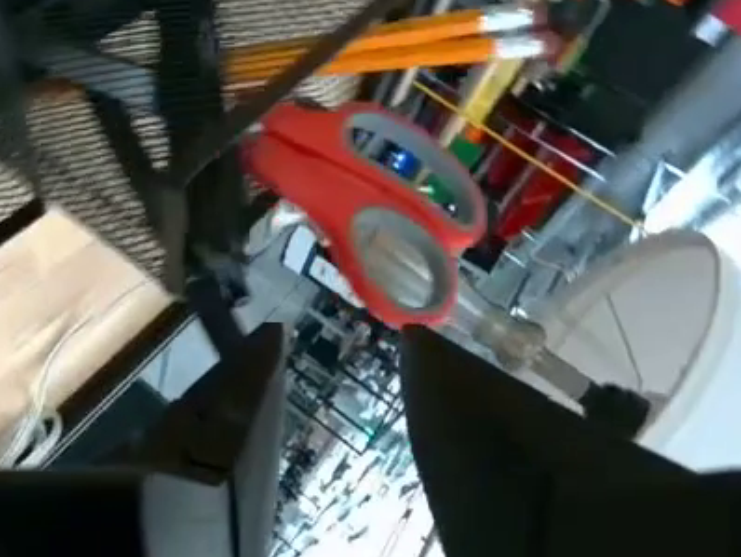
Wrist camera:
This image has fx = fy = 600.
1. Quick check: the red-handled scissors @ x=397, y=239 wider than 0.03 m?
yes
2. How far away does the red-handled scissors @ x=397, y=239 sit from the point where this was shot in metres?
roughly 0.191 m
